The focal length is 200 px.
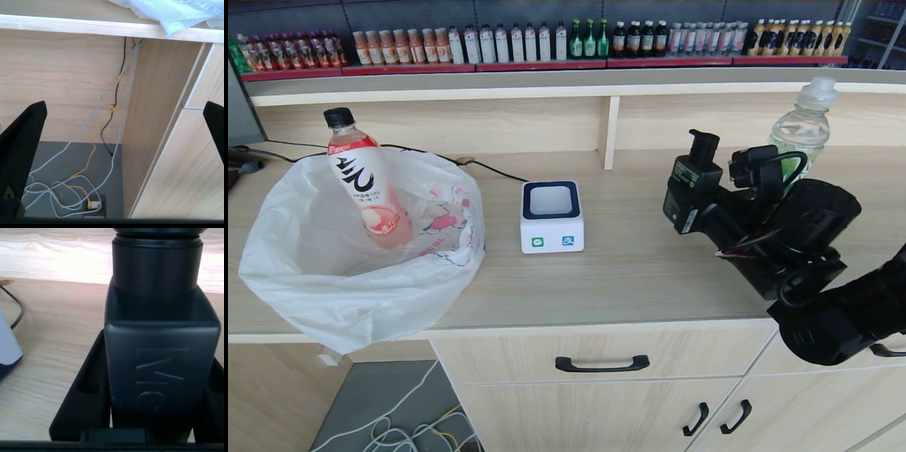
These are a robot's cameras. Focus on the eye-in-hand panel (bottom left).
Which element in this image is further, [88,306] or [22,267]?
[22,267]

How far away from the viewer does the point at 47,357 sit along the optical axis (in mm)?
262

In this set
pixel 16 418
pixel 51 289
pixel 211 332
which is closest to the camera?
pixel 211 332

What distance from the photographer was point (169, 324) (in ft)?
0.19

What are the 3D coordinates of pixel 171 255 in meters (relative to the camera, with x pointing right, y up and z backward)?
(0.019, 0.026, -0.062)

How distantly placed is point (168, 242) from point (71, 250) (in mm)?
435

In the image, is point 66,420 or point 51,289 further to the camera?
point 51,289

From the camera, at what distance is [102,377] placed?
0.09 metres

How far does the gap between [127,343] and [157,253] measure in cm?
2.9

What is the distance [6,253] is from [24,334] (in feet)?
1.02

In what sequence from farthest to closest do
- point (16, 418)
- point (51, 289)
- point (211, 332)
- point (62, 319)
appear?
point (51, 289) > point (62, 319) > point (16, 418) > point (211, 332)

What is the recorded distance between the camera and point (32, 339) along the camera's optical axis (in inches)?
11.78

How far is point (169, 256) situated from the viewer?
0.203ft

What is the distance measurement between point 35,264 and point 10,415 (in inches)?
16.00

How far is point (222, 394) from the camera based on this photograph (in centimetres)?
7.6

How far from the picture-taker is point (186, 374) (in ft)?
0.22

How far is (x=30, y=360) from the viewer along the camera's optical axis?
0.26 meters

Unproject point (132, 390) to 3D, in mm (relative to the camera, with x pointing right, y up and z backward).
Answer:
(8, -18, -73)

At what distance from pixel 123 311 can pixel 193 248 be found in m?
0.03

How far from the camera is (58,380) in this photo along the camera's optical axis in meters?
0.23

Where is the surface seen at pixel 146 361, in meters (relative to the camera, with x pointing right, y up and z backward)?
(0.011, -0.007, -0.065)

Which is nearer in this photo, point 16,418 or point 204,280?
point 16,418

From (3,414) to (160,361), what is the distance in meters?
0.19
